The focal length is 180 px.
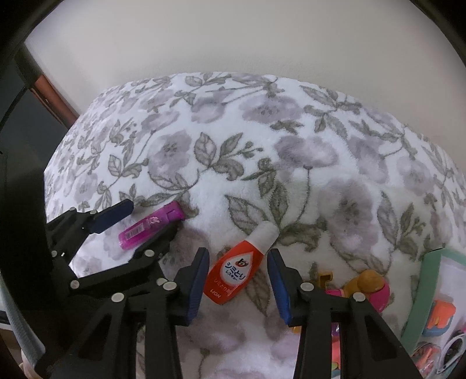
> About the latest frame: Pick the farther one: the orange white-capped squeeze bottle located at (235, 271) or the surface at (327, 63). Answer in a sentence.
Of the orange white-capped squeeze bottle located at (235, 271) and the surface at (327, 63), the one with the larger depth is the surface at (327, 63).
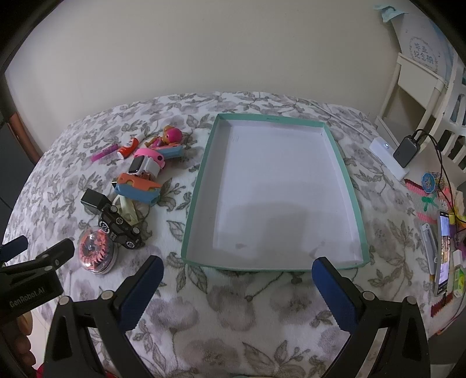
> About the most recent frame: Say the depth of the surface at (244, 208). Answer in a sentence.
The surface at (244, 208) lies at roughly 252 mm from the camera.
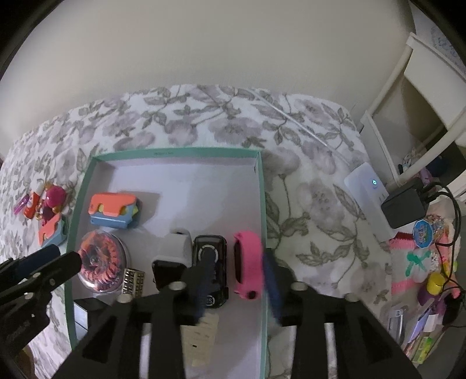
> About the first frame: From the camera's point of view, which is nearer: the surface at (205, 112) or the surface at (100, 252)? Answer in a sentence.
Measured from the camera, the closer of the surface at (205, 112) and the surface at (100, 252) is the surface at (100, 252).
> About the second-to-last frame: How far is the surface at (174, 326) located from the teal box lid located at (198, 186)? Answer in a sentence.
The actual distance between the surface at (174, 326) and the teal box lid located at (198, 186) is close to 191 mm.
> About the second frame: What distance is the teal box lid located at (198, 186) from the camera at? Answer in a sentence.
The distance from the camera to the teal box lid located at (198, 186) is 249 mm.
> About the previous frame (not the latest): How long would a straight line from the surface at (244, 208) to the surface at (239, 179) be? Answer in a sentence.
Taking depth into account, the surface at (244, 208) and the surface at (239, 179) are 53 mm apart.
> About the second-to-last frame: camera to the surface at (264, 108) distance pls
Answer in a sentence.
The surface at (264, 108) has a depth from the camera of 406 mm.
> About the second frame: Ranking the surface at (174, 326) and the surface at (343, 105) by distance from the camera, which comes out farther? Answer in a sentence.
Of the two, the surface at (174, 326) and the surface at (343, 105), the farther is the surface at (343, 105).
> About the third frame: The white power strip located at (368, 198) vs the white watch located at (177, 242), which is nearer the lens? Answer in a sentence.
Depth-wise, of the white power strip located at (368, 198) and the white watch located at (177, 242), the nearer is the white watch.
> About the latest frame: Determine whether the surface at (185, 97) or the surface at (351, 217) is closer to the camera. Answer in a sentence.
Of the two, the surface at (185, 97) and the surface at (351, 217), the one nearest the camera is the surface at (351, 217).
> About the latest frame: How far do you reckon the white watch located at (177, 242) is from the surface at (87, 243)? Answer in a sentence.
The segment joining the white watch located at (177, 242) and the surface at (87, 243) has a length of 117 mm.
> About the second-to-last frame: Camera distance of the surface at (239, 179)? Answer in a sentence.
From the lens, the surface at (239, 179) is about 280 mm away.
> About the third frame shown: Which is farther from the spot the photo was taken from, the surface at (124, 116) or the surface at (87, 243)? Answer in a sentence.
For the surface at (124, 116) versus the surface at (87, 243), the deeper object is the surface at (124, 116).
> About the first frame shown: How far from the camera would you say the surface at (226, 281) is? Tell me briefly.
The surface at (226, 281) is at a depth of 123 mm.
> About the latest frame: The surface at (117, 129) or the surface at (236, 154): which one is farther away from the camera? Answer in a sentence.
Of the surface at (117, 129) and the surface at (236, 154), the more distant from the viewpoint is the surface at (117, 129).
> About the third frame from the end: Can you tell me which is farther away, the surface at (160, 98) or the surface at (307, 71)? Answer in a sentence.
Of the surface at (160, 98) and the surface at (307, 71), the more distant from the viewpoint is the surface at (160, 98).
